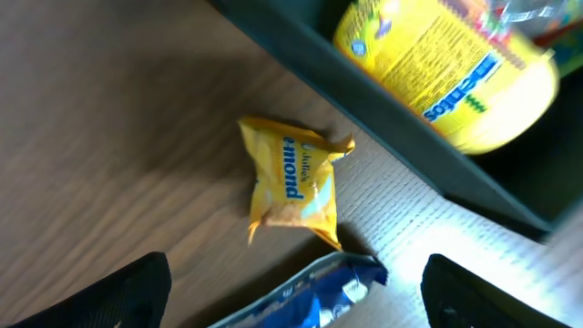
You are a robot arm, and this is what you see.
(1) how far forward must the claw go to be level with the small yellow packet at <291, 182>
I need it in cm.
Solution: 5.8 cm
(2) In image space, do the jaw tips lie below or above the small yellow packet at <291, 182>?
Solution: Below
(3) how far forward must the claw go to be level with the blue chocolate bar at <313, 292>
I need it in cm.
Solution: 4.8 cm
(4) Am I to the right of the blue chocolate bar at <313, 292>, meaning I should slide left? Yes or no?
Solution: No
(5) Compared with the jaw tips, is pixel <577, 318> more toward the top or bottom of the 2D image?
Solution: Bottom
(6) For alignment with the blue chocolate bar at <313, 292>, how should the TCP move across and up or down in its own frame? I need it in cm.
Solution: Right 1.2 cm, down 6.6 cm
